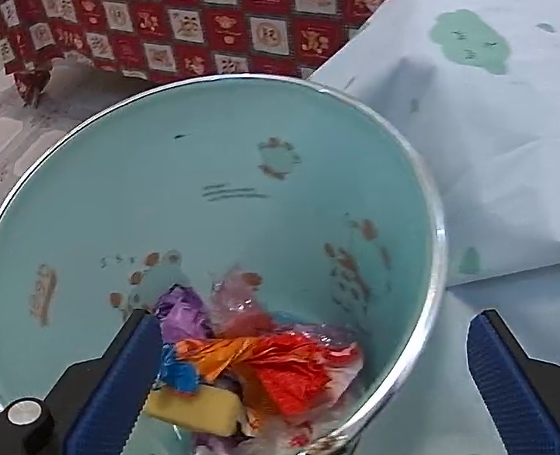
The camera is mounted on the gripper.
How far back from the lens is the spot at pixel (198,63)?
around 973 millimetres
How far back from the lens is the spot at pixel (133,8)?
around 923 millimetres
How far back from the lens is the spot at pixel (318,22)?
around 765 millimetres
How far back from the lens is the spot at pixel (502,421)?
around 89 millimetres
